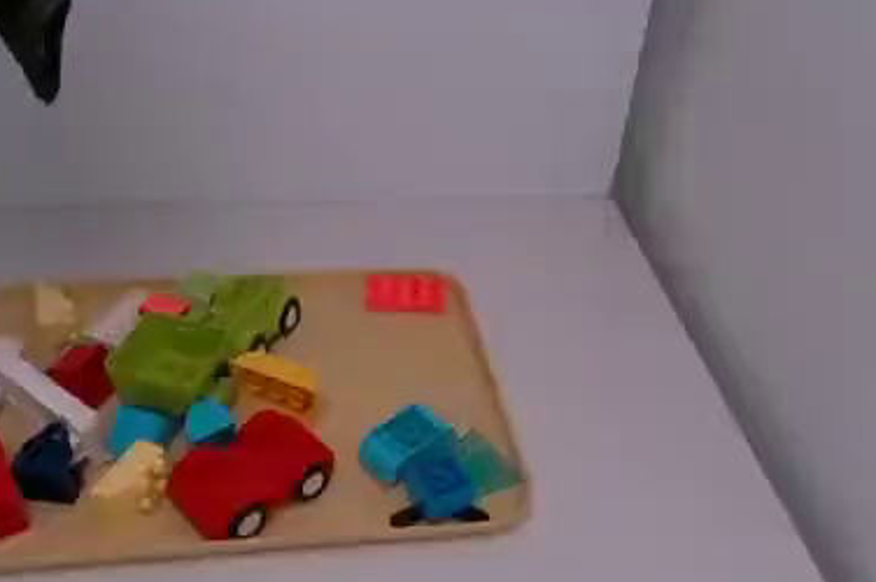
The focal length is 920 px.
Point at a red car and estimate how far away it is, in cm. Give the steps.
Location: (250, 476)
Endpoints: (187, 516), (311, 434)
Apparent span = sqrt((311 - 187)^2 + (516 - 434)^2) = 149 px
Physical span: about 9.0 cm
Distance = focal length * physical span / apparent span = 920 * 9.0 / 149 = 55.6 cm
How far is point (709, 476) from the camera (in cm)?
61.1
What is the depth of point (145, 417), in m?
0.574
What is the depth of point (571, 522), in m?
0.571
